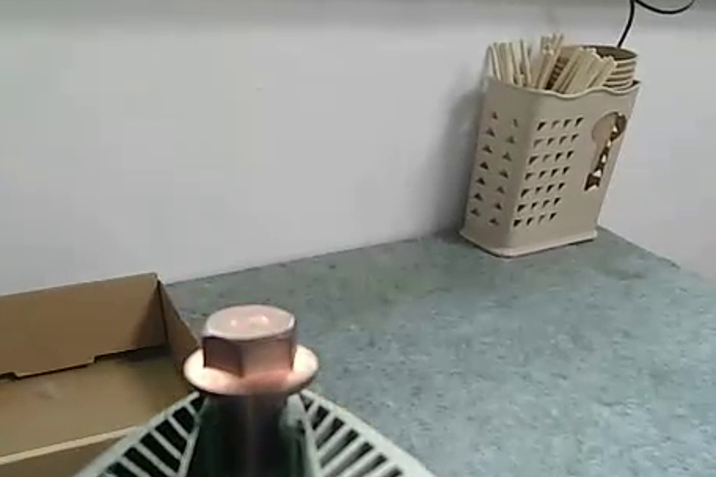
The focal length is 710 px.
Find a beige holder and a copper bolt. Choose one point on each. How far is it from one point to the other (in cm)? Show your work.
Beige holder: pixel (547, 154), depth ≈ 64.2 cm
Copper bolt: pixel (250, 366), depth ≈ 11.7 cm
Gap in the image plane ≈ 28.7 cm
Depth gap = 64.2 - 11.7 = 52.5 cm
Straight-line distance = sqrt(gap in the image plane^2 + depth gap^2) = sqrt(28.7^2 + 52.5^2) = 59.8 cm
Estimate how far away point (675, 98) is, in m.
0.793
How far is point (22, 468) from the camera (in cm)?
32.4
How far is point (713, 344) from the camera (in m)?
0.570
